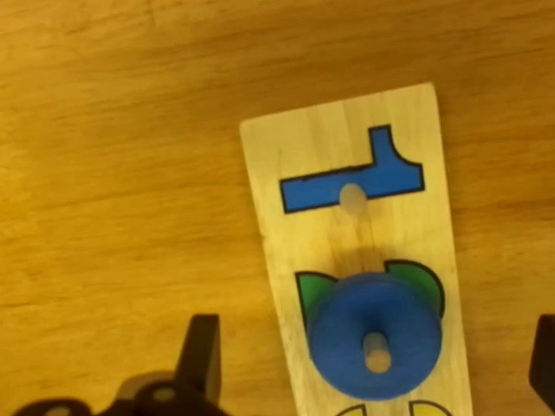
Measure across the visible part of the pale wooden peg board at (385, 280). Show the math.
Actual size ~ 5.6 cm
Edge pixels: (273, 296), (456, 271)
Apparent size = sqrt((456 - 273)**2 + (296 - 271)**2) = 185 px
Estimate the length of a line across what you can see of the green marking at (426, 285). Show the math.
Actual size ~ 2.0 cm
Edge pixels: (395, 259), (444, 300)
Apparent size = sqrt((444 - 395)**2 + (300 - 259)**2) = 64 px
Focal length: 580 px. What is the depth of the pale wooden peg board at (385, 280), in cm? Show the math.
Depth = focal length * actual size / apparent size = 580 * 5.6 / 185 = 17.6 cm
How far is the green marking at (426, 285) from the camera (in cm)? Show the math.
Depth = focal length * actual size / apparent size = 580 * 2.0 / 64 = 18.1 cm
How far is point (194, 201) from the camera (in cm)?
18.1
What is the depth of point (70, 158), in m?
0.180
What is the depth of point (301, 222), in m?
0.175
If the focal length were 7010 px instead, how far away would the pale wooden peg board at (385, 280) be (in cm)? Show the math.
Depth = focal length * actual size / apparent size = 7010 * 5.6 / 185 = 212.2 cm
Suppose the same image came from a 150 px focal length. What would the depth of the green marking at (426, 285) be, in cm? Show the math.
Depth = focal length * actual size / apparent size = 150 * 2.0 / 64 = 4.7 cm
